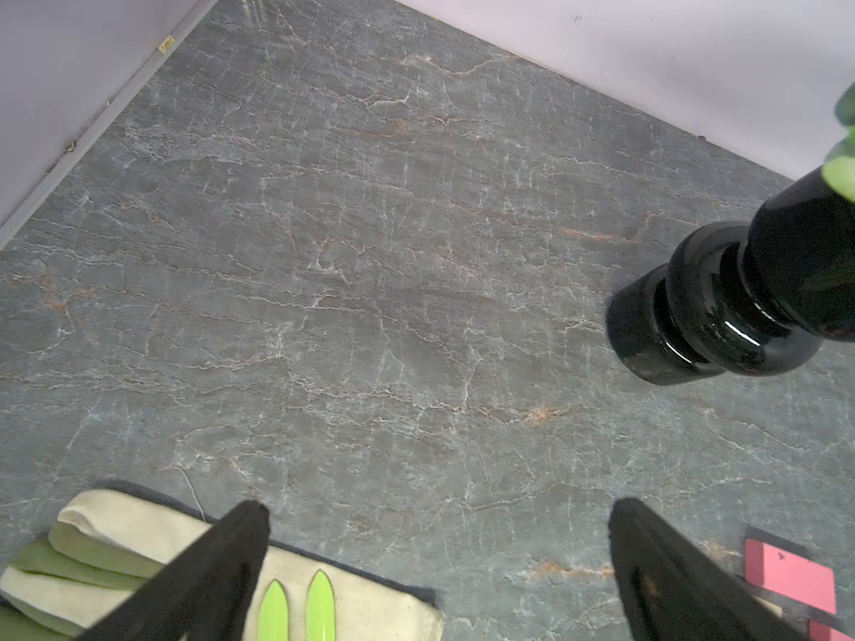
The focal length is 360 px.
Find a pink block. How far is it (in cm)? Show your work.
Location: (777, 570)
Edge pixels: (783, 595), (798, 556)
Apparent size = √((798 - 783)² + (595 - 556)²) = 42 px
True size ≈ 2.9 cm
Distance from the camera = focal length · true size / apparent size = 360 · 2.9 / 42 = 24.9 cm
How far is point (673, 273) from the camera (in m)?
0.252
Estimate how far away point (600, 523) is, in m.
0.268
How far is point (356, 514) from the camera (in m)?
0.244
